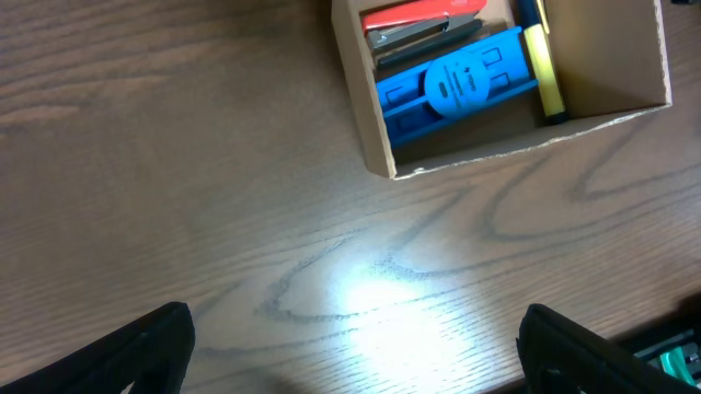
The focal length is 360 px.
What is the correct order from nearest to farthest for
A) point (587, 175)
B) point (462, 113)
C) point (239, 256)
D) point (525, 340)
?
1. point (525, 340)
2. point (462, 113)
3. point (239, 256)
4. point (587, 175)

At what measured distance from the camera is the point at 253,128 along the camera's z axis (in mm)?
299

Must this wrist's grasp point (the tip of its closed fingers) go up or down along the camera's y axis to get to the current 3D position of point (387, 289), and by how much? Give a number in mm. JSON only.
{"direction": "down", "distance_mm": 51}

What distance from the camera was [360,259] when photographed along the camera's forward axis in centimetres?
32.1

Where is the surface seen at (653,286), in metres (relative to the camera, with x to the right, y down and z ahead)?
(0.300, 0.089, 0.351)

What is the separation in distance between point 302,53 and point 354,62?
0.081m

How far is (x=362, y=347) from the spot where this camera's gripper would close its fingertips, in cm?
25.8

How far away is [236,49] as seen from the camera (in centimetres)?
29.1

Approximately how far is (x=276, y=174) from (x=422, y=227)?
0.137 meters

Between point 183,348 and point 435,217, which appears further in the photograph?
point 435,217

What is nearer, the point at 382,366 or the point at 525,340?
the point at 525,340

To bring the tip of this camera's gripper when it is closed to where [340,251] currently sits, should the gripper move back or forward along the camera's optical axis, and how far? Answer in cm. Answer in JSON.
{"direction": "forward", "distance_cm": 22.3}

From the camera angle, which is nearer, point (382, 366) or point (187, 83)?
point (187, 83)

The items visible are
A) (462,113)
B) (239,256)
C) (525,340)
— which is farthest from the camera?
(239,256)

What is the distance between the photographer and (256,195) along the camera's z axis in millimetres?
306

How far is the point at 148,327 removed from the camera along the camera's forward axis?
3.05 inches

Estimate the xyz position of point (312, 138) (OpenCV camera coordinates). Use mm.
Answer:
(-35, -51, 305)

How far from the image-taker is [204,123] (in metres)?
0.295

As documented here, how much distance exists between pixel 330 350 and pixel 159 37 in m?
0.306

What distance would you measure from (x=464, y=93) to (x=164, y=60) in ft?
0.800

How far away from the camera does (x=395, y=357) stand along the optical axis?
1.099ft

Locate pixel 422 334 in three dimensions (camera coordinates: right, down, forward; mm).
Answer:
(65, 129, 335)

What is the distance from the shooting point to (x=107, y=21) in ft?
0.917

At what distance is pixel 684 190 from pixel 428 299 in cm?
27.2

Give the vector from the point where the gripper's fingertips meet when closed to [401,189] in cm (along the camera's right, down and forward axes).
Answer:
(4.4, -4.1, 22.2)

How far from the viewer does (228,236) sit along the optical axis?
1.009 ft

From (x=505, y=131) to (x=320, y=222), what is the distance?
18.4cm
